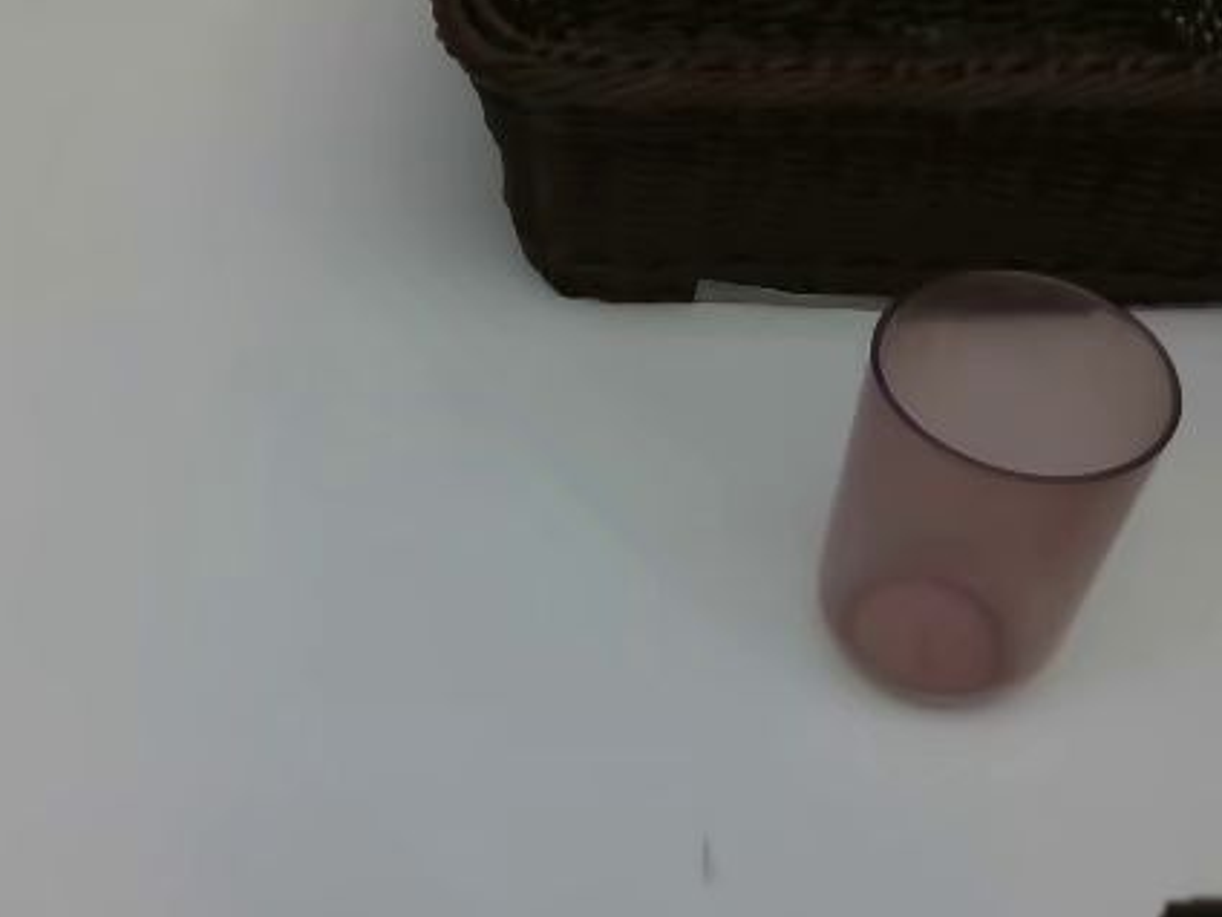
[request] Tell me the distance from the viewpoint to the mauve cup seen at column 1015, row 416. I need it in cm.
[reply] Depth: 42.4 cm.
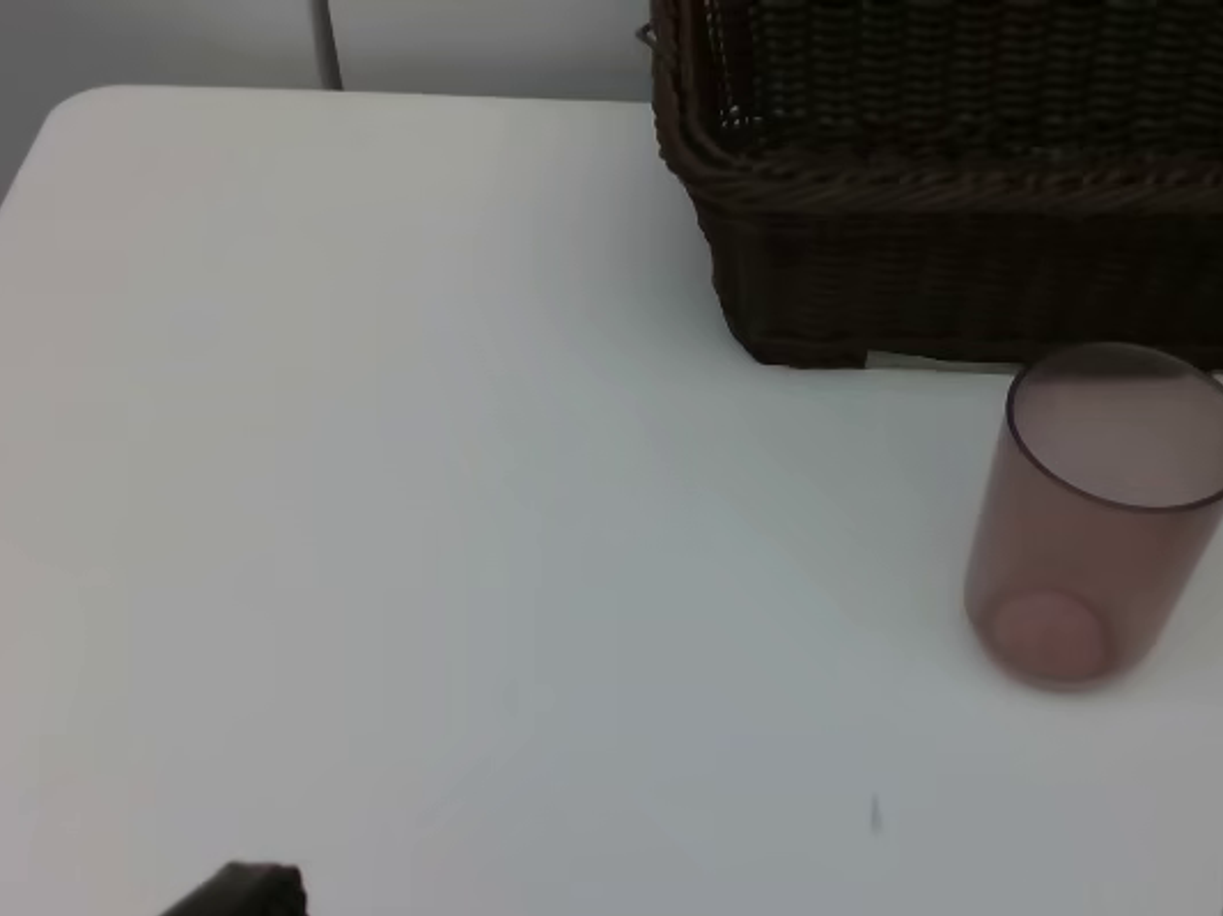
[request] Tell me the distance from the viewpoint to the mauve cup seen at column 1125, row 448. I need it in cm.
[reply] Depth: 42.2 cm.
